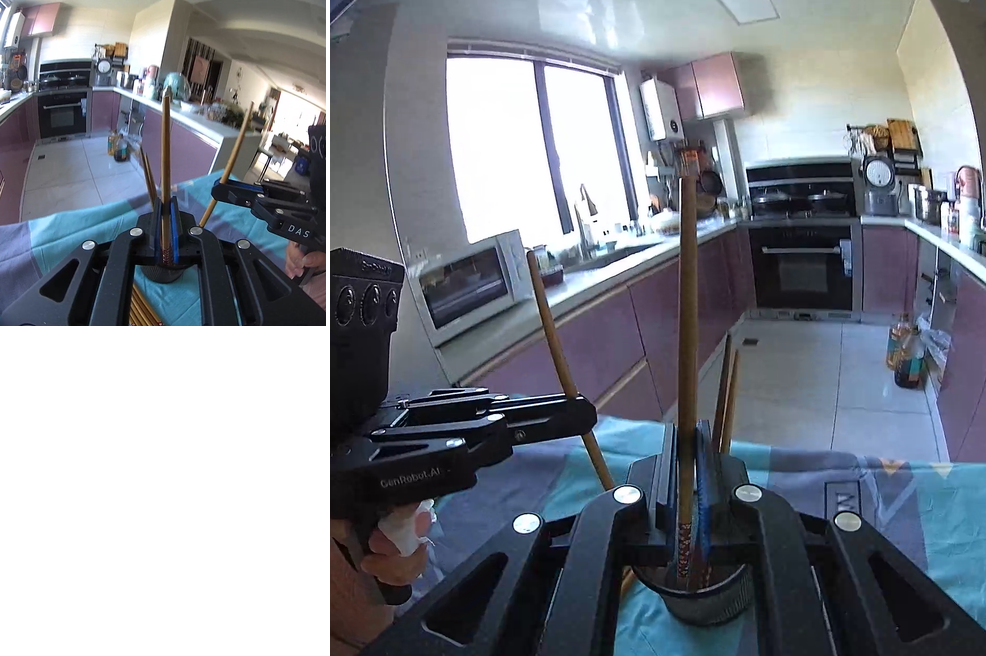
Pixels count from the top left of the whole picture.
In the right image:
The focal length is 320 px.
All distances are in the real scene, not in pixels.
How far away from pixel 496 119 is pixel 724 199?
1858 mm

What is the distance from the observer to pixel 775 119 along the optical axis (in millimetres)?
2087

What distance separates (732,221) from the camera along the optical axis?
216.8 centimetres

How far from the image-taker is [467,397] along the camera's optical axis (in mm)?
151

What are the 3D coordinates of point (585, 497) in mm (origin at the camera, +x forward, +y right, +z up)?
(325, -86, -190)

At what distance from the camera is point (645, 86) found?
1.95m

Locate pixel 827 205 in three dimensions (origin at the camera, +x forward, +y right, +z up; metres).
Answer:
(1.907, 1.147, 0.880)

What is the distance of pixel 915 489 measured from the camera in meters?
0.21

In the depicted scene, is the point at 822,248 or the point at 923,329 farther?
the point at 822,248

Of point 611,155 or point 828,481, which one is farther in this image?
point 611,155

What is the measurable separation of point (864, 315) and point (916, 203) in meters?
0.89

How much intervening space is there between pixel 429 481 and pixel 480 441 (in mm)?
29

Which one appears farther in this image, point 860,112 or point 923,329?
point 860,112

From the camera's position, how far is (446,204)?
1022mm

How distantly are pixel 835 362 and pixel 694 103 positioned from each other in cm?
219.2

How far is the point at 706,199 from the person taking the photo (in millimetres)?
2489

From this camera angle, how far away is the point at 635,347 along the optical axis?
1238 millimetres
